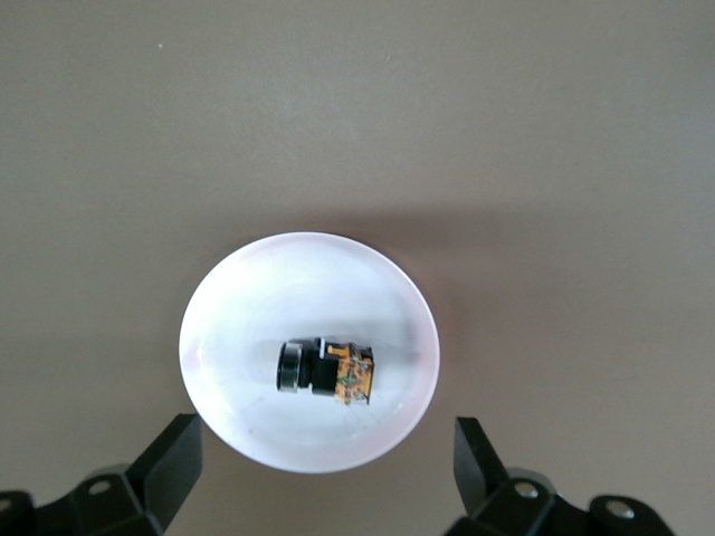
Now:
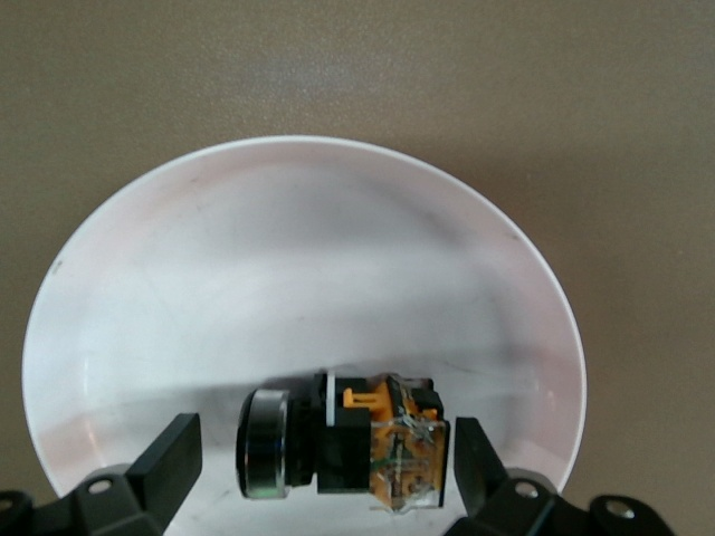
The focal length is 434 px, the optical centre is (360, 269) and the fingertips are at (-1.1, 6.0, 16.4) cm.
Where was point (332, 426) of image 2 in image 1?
[322, 358]
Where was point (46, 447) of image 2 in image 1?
[183, 362]
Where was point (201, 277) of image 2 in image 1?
[266, 286]
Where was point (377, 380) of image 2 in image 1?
[344, 345]
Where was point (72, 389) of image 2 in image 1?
[197, 336]
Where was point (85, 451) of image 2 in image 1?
[197, 366]
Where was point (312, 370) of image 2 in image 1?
[313, 337]
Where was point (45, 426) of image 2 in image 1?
[184, 353]
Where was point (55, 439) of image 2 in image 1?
[186, 359]
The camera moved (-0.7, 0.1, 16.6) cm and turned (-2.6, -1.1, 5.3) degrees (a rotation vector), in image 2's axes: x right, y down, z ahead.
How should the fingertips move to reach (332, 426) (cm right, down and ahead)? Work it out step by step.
Same point in image 1: (322, 358)
Lens distortion: small
Without the rotation = (322, 358) rotated by (2.6, 1.1, -5.3) degrees = (338, 340)
Disparity in y = 340 - 426 = -86 px
Pixels from centre = 340 - 269 = 71 px
Depth = (focal length * move down - pixels from centre * move ahead) / disparity = (434 * 0.1 - 71 * 16.6) / (-86) = (43.4 - 1178.6) / (-86) = -1135.2 / (-86) = 13.2 cm
Right of the camera = (x - centre x) * depth / focal length = (332 - 360) * 13.2 / 434 = -0.9 cm
Down from the camera = (y - centre y) * depth / focal length = (426 - 269) * 13.2 / 434 = 4.8 cm
Offset = (right, down, depth) - fingertips = (-0.9, 4.8, 13.2) - (-1.1, 6.0, 16.4) = (0.2, -1.2, -3.2) cm
Between the fingers? maybe
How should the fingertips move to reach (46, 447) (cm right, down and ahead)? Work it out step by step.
Same point in image 1: (183, 362)
Lens distortion: small
Without the rotation = (183, 362) rotated by (2.6, 1.1, -5.3) degrees = (202, 356)
Disparity in x = 202 - 46 = 156 px
Pixels from centre = 202 - 360 = -158 px
Depth = (focal length * move right - pixels from centre * move ahead) / disparity = (434 * (-0.7) - (-158) * 16.6) / 156 = (-303.8 - (-2622.8)) / 156 = 2319 / 156 = 14.9 cm
Right of the camera = (x - centre x) * depth / focal length = (46 - 360) * 14.9 / 434 = -10.8 cm
Down from the camera = (y - centre y) * depth / focal length = (447 - 269) * 14.9 / 434 = 6.1 cm
Offset = (right, down, depth) - fingertips = (-10.8, 6.1, 14.9) - (-1.1, 6.0, 16.4) = (-9.7, 0.1, -1.5) cm
Between the fingers? no
